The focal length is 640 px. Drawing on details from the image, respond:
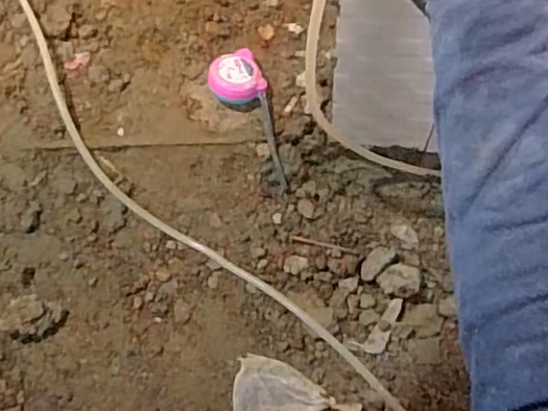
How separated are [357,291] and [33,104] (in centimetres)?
47.3

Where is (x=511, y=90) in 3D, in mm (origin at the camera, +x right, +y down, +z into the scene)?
(100, -48, 266)

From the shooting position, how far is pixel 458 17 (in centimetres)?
27.1

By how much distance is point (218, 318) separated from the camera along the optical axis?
76.8 cm

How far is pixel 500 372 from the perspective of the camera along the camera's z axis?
1.029 feet

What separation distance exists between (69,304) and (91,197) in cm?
13.2

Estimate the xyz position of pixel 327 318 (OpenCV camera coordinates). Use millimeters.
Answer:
(62, 130, 742)

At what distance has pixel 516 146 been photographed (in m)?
0.274

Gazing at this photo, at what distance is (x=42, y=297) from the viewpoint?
2.528 ft

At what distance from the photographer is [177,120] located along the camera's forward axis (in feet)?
2.645

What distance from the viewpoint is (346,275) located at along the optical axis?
749 mm

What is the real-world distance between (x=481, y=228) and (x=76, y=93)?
25.89 inches

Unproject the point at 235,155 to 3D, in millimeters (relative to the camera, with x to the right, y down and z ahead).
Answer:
(-48, -62, 800)

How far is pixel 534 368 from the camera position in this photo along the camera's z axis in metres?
0.298

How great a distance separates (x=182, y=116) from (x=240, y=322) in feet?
0.873

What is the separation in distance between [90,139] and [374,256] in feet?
1.235

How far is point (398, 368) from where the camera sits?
0.732m

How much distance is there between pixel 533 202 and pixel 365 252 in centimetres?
48.7
